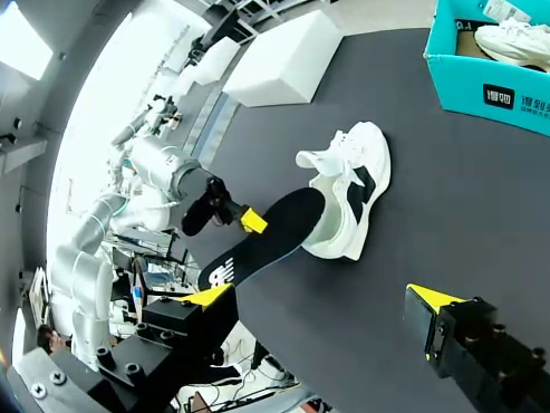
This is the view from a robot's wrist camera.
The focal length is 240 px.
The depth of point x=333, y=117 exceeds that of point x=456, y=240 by 270mm.
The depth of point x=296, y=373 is 459mm.
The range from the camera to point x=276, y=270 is 582mm.
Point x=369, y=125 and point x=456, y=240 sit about 281mm from each other.
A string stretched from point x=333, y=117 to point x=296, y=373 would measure 652mm.
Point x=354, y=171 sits 399mm from the camera.
